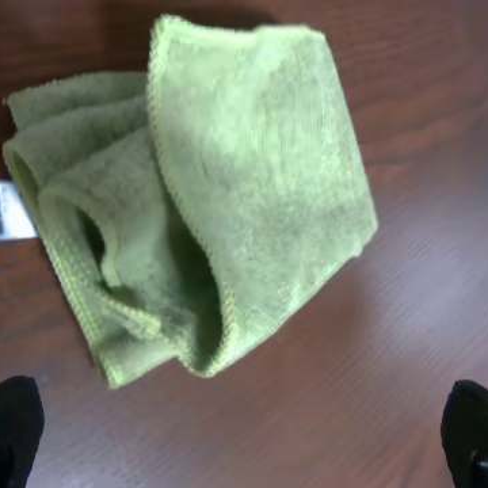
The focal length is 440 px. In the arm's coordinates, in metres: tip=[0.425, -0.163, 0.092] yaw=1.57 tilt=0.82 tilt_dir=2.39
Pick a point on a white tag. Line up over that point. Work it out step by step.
White tag: at (0, 216)
Going straight down, the gripper lands at: (96, 353)
Offset right in the image ~ -0.033 m
Offset up in the image ~ 0.050 m
Image right, in the arm's axes = (cos(yaw), sin(yaw)) = (cos(1.57), sin(1.57)) = (0.001, 1.000)
Image up, in the arm's axes = (-sin(yaw), cos(yaw)) = (-1.000, 0.001)
Move = offset right * image right + offset up * image up = -0.033 * (0.001, 1.000) + 0.050 * (-1.000, 0.001) = (-0.050, -0.033) m
Target = tip + move = (0.425, -0.163) + (-0.050, -0.033) = (0.375, -0.196) m
Distance to move = sqrt((-0.050)**2 + (-0.033)**2) = 0.060 m
Already lined up (within 0.02 m)? 0.060 >= 0.02, so no
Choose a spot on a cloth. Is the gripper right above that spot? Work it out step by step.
Cloth: at (187, 168)
Going straight down, the gripper lands at: (96, 353)
Offset right in the image ~ 0.019 m
Offset up in the image ~ 0.067 m
Image right, in the arm's axes = (cos(yaw), sin(yaw)) = (cos(1.57), sin(1.57)) = (0.001, 1.000)
Image up, in the arm's axes = (-sin(yaw), cos(yaw)) = (-1.000, 0.001)
Move = offset right * image right + offset up * image up = 0.019 * (0.001, 1.000) + 0.067 * (-1.000, 0.001) = (-0.067, 0.019) m
Target = tip + move = (0.425, -0.163) + (-0.067, 0.019) = (0.358, -0.144) m
Distance to move = sqrt((-0.067)**2 + 0.019**2) = 0.070 m
Lined up (within 0.02 m)? 0.070 >= 0.02, so no
